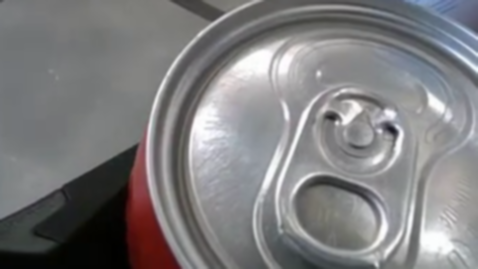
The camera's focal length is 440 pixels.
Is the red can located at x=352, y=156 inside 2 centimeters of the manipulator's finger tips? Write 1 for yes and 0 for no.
0
